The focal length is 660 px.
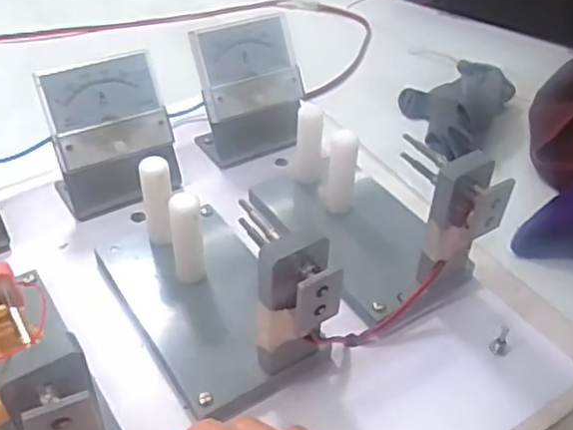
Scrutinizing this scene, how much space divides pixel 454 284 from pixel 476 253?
0.112 feet

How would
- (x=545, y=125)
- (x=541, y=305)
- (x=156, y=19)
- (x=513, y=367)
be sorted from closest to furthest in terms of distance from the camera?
(x=513, y=367)
(x=541, y=305)
(x=545, y=125)
(x=156, y=19)

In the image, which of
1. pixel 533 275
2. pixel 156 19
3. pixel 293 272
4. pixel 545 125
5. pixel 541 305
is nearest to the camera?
pixel 293 272

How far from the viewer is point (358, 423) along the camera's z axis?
0.291 meters

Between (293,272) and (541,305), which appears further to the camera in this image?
(541,305)

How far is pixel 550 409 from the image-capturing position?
301 mm

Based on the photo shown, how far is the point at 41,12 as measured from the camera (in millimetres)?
733

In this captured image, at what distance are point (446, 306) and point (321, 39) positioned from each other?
427mm

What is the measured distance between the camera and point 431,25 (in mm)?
736

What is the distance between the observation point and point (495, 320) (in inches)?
13.28

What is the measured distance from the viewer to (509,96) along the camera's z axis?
60.7 centimetres

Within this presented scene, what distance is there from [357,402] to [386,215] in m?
0.119

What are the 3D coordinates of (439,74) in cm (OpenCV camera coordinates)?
(15.0, -13.8, 64.0)

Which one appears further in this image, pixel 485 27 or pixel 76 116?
pixel 485 27

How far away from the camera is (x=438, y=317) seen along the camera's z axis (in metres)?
0.338

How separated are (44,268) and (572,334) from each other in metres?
0.275

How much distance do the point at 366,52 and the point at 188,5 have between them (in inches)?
8.73

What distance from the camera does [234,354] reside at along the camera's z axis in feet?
1.004

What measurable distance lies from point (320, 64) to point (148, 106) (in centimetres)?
31.4

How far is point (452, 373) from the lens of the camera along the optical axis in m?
0.313

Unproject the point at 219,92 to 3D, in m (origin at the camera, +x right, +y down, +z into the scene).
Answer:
(-0.041, -0.074, 0.402)

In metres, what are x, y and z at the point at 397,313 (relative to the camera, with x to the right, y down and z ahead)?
(0.056, 0.049, 0.329)

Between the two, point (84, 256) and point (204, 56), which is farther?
point (204, 56)
